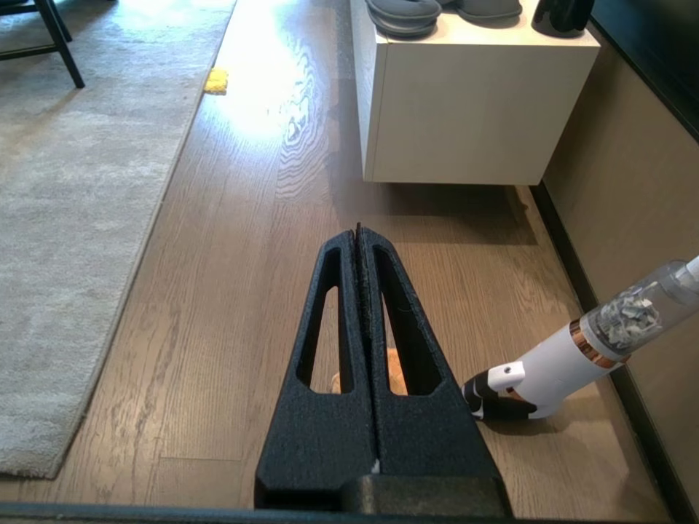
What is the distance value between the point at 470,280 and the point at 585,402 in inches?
11.97

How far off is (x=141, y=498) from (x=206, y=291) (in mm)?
389

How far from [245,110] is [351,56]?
507 mm

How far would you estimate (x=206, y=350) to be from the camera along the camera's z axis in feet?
2.77

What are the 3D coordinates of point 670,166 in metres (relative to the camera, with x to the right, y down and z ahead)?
(0.471, -0.141, 0.718)

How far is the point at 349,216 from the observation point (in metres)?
1.11

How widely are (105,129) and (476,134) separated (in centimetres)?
99.5

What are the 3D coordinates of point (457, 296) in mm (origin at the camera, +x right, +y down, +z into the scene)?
(214, 67, 963)

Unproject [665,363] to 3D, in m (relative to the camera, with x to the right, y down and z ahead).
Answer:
(0.466, 0.150, 0.721)

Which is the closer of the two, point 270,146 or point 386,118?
point 386,118

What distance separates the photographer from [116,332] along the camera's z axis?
0.85 m

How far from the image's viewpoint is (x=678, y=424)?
27.43 inches

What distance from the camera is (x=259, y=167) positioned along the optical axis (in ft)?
3.95

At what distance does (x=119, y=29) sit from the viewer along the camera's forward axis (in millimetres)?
1694

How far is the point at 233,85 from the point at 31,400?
110.0cm

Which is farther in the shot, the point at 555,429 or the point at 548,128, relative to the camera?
the point at 548,128

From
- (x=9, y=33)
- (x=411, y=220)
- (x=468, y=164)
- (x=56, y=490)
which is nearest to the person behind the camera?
(x=56, y=490)

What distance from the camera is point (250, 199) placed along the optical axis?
44.23 inches

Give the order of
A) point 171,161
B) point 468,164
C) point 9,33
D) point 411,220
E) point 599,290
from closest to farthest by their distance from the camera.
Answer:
point 599,290 < point 468,164 < point 411,220 < point 171,161 < point 9,33

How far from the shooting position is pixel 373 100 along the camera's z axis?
0.87m

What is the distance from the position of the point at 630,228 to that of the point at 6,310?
1136 millimetres

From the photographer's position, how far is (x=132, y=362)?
814 mm

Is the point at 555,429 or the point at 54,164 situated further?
the point at 54,164
